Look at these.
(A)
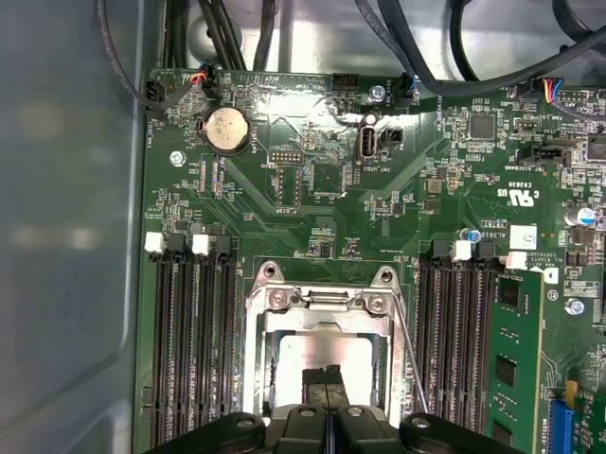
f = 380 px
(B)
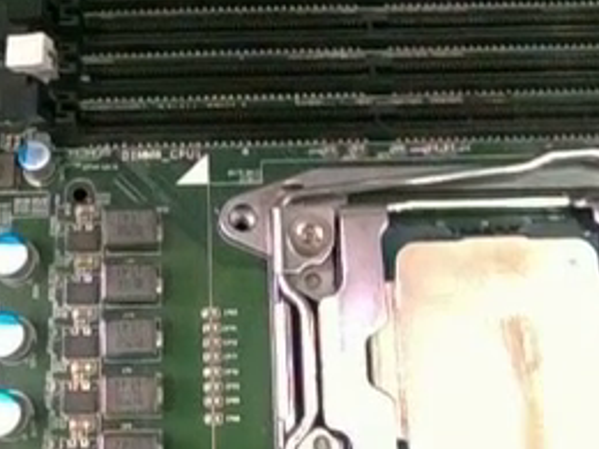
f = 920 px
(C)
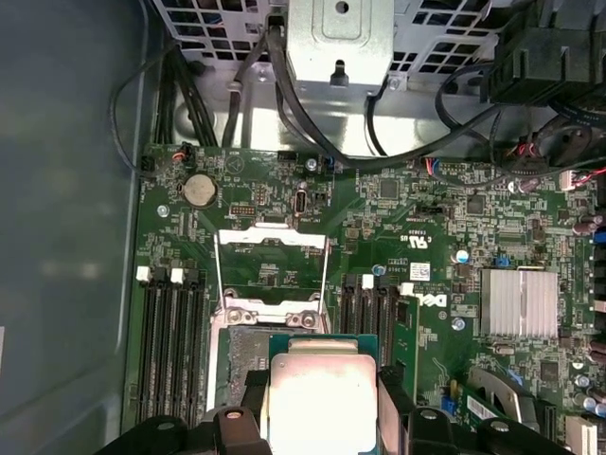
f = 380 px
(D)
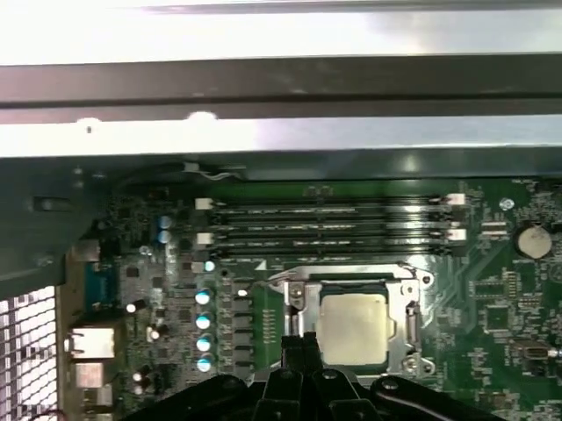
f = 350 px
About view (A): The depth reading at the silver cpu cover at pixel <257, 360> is 18 centimeters.
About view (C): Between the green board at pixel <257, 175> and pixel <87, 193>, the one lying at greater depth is the green board at pixel <257, 175>.
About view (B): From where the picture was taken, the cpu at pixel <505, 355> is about 17 centimeters away.
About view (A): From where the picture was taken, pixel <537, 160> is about 18 centimeters away.
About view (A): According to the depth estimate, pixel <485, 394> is 17 centimeters from the camera.
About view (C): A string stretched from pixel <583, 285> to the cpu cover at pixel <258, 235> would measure 22 centimeters.
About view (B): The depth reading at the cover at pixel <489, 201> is 18 centimeters.
